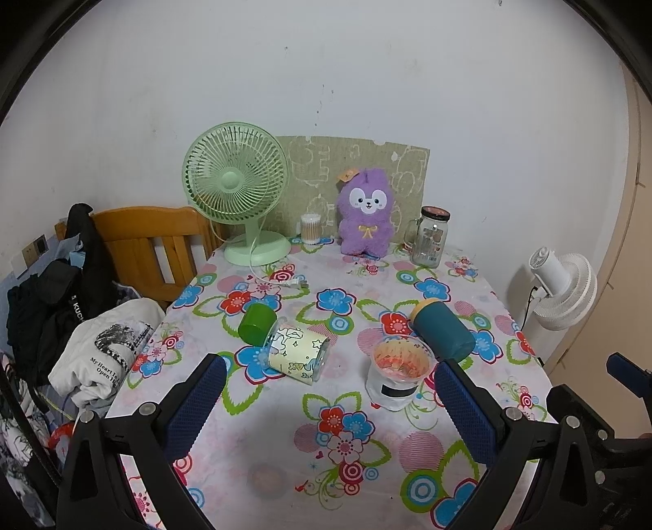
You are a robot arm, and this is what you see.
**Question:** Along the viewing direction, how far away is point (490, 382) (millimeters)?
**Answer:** 307 millimeters

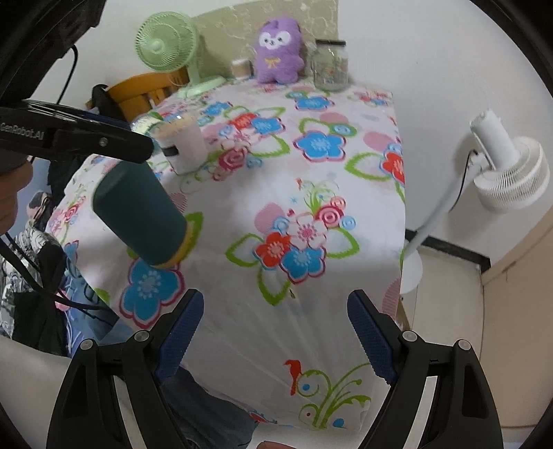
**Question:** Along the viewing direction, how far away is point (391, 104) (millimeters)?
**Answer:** 379 millimeters

